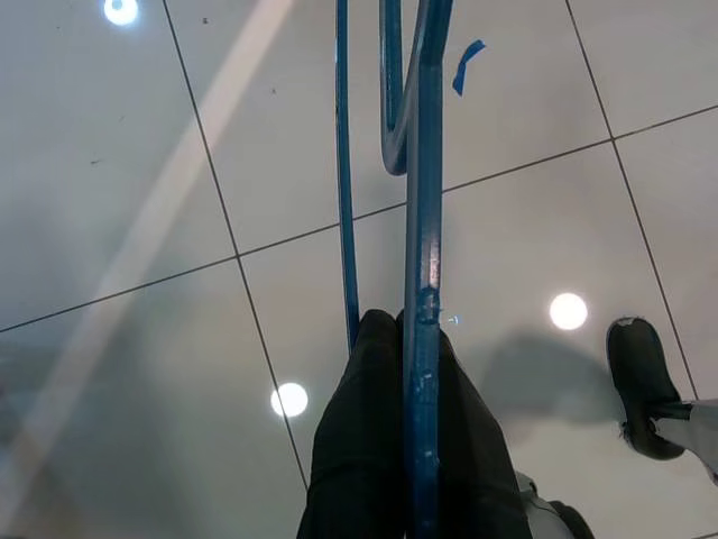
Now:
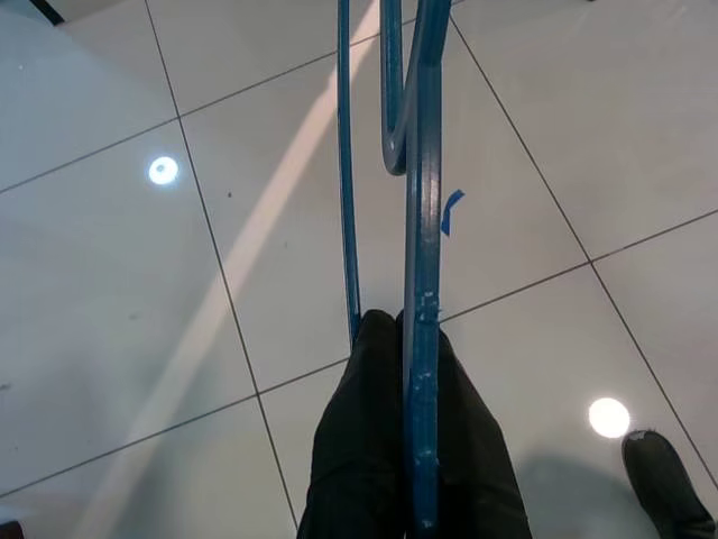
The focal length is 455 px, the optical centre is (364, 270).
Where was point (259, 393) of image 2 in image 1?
[239, 255]
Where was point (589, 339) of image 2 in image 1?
[595, 223]
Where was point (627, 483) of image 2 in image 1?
[605, 365]
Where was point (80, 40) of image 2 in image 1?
out of view
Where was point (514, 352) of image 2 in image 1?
[515, 230]
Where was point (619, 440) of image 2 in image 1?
[606, 325]
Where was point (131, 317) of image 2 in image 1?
[92, 162]
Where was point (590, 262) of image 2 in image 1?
[612, 139]
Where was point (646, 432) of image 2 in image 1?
[635, 319]
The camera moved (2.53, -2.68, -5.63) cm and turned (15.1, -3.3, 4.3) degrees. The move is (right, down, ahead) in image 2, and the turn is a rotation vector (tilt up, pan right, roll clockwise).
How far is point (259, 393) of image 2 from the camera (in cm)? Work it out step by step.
Same point in image 1: (239, 255)
Lens distortion: small
With the camera's turn undone = (239, 255) rotated by (-15.1, 3.3, -4.3) degrees = (267, 385)
Parallax in x = 267 - 259 = 8 px, too small to triangulate
Depth by eye: about 67.8 cm
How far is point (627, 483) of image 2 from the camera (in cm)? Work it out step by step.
Same point in image 1: (605, 365)
Lens distortion: small
With the camera's turn undone = (605, 365) rotated by (-15.1, 3.3, -4.3) degrees = (677, 484)
Parallax in x = 677 - 627 = 50 px
Pixels from centre = 677 - 364 = 313 px
Depth = (focal length * move right - pixels from centre * move ahead) / parallax = (455 * 2.53 - 313 * (-5.63)) / 50 = (1151.15 - (-1762.19)) / 50 = 2913.34 / 50 = 58.3 cm
